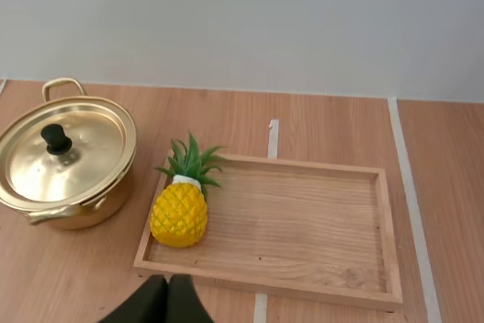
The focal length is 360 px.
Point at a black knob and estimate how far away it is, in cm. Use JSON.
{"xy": [54, 137], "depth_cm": 37.4}
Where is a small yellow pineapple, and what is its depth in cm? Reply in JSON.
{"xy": [181, 211], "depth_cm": 34.8}
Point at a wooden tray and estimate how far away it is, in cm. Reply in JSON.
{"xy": [309, 228], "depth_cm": 39.2}
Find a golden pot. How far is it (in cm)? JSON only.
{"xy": [62, 165], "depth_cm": 38.0}
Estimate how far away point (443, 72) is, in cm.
46.6
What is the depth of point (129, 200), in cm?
44.1
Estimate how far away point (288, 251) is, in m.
0.38
